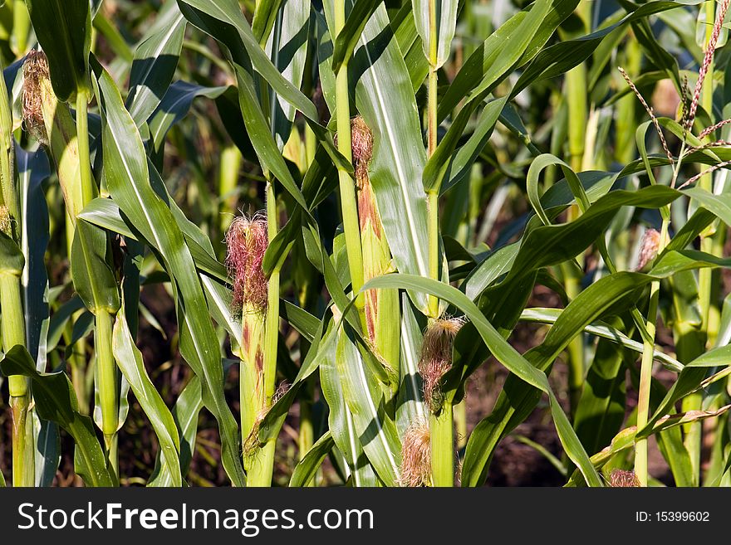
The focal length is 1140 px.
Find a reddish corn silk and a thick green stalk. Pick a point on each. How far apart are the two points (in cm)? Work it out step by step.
Reddish corn silk: at (247, 262), depth ≈ 194.1 cm
Thick green stalk: at (100, 314), depth ≈ 200.2 cm
Gap in the image plane ≈ 28.2 cm
Depth gap = 200.2 − 194.1 = 6.1 cm
Straight-line distance = √(gap in the image plane² + depth gap²) = √(28.2² + 6.1²) = 28.9 cm
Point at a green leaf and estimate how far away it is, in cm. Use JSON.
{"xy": [175, 260], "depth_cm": 191.6}
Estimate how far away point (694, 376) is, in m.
1.866
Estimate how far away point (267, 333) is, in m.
1.961
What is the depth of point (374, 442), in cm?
195.8
